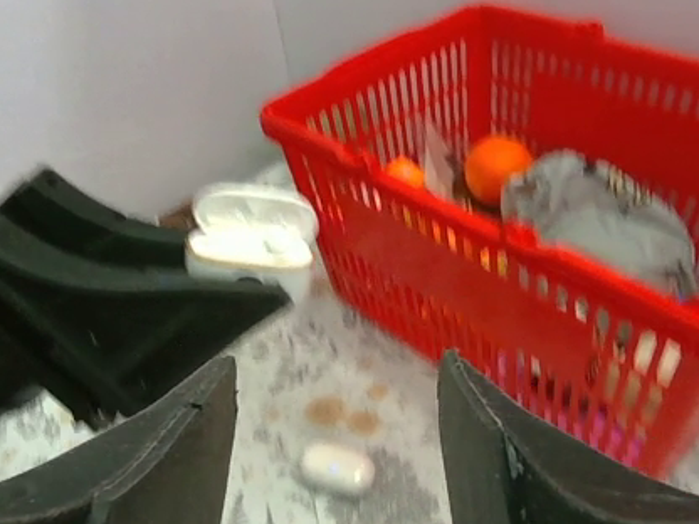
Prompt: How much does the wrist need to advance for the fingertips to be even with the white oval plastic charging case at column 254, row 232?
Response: around 11.9 cm

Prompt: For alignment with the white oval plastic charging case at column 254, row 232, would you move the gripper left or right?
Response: left

